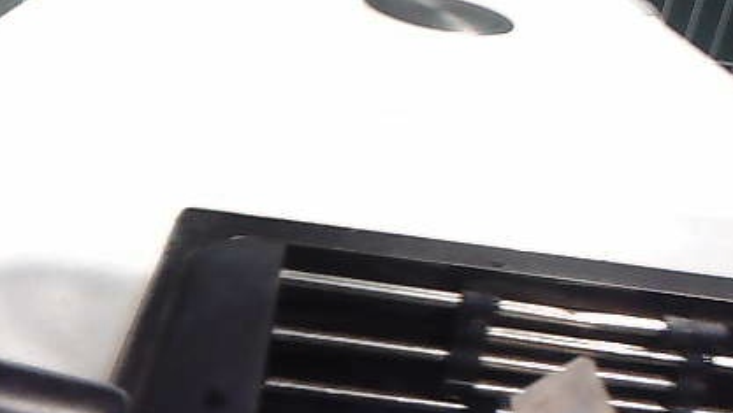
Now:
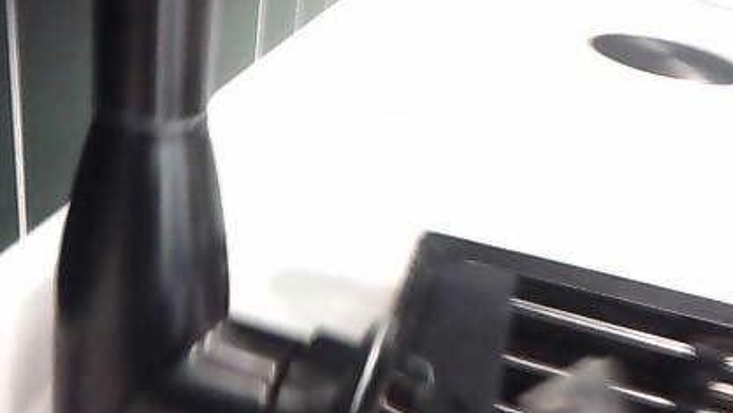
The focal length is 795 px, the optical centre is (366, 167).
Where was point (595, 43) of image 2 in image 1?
[368, 0]
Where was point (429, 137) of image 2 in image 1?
[194, 107]
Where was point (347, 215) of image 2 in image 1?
[95, 201]
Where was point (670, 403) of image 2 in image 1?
[447, 353]
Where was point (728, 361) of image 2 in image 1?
[497, 304]
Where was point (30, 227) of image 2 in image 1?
out of view
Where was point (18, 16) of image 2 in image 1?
out of view
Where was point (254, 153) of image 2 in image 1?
out of view
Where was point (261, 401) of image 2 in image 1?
out of view
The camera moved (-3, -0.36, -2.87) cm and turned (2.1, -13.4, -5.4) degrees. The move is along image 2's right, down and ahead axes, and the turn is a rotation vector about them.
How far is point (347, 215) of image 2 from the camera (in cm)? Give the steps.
In image 1: (95, 201)
Lens distortion: small
With the camera's turn undone = (95, 201) rotated by (-2.1, 13.4, 5.4) degrees = (287, 212)
Disparity in x = 287 - 347 = -60 px
Pixels from centre = 287 - 366 = -79 px
Depth = (focal length * move right - pixels from centre * move ahead) / disparity = (795 * (-3) - (-79) * (-2.87)) / (-60) = (-2385 - 226.73) / (-60) = -2611.73 / (-60) = 43.5 cm
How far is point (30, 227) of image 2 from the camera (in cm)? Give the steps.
In image 1: out of view, so can't triangulate
Estimated depth ~ 27.5 cm
